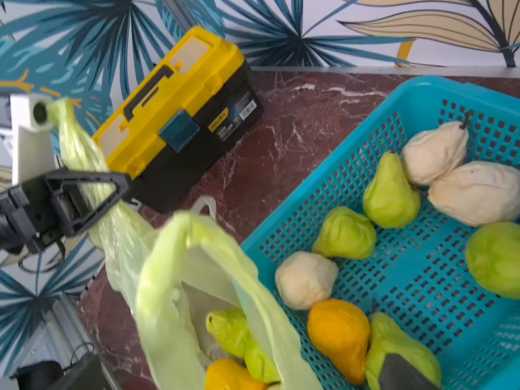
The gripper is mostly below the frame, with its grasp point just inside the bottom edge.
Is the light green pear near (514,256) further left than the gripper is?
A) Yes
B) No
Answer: B) No
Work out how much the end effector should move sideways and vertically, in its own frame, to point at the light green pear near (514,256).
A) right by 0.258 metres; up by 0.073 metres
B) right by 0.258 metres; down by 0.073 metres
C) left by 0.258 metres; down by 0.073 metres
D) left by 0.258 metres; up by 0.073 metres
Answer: B) right by 0.258 metres; down by 0.073 metres
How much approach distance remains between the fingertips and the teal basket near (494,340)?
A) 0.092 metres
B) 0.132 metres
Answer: B) 0.132 metres
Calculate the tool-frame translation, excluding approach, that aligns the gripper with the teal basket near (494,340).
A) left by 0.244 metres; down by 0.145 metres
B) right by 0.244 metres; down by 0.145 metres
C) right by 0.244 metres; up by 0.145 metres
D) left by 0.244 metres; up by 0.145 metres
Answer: B) right by 0.244 metres; down by 0.145 metres
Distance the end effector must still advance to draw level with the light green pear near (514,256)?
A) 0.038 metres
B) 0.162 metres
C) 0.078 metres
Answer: B) 0.162 metres
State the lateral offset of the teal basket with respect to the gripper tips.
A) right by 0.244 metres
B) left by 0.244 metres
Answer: A) right by 0.244 metres
